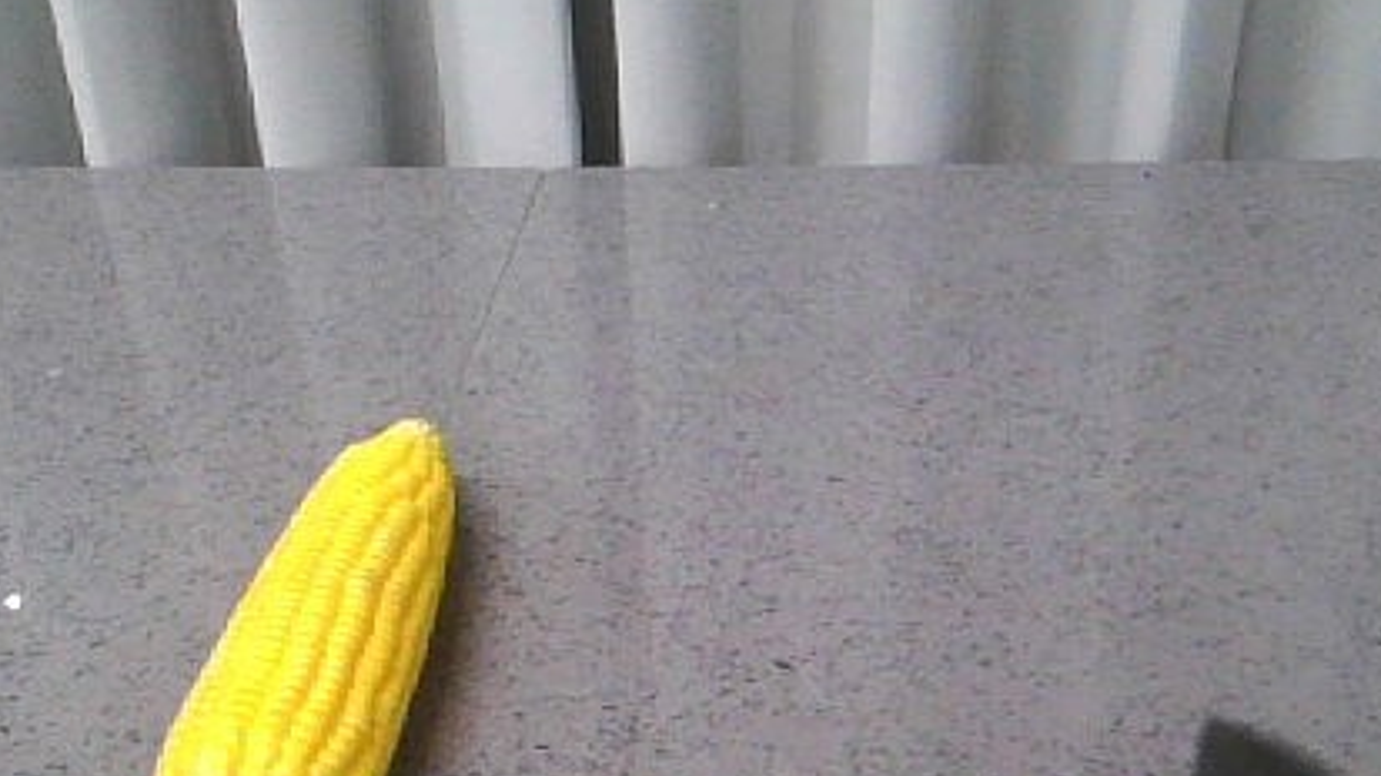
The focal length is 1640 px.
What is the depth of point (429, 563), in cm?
45.1
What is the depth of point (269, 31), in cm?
76.2
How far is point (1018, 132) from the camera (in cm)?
76.6
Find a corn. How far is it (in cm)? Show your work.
Position in the image: (279, 744)
Edges: (236, 614), (409, 700)
Span in pixels = sqrt((409 - 236)^2 + (700 - 614)^2) = 193 px
Real span: about 4.8 cm
Distance from the camera = focal length * real span / span in pixels = 1640 * 4.8 / 193 = 40.8 cm
